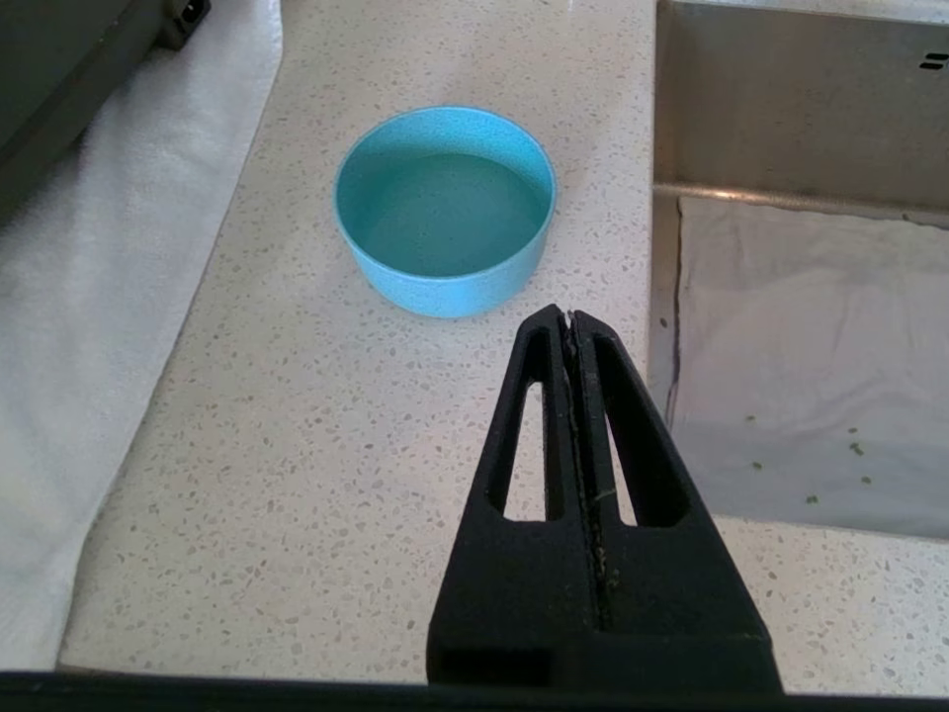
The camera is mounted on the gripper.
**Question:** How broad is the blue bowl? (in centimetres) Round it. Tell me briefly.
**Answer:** Around 12 cm, I'd say.

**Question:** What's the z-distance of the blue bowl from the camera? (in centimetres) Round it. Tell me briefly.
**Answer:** Its depth is about 37 cm.

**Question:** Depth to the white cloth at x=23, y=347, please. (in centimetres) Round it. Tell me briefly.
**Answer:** 33 cm or so.

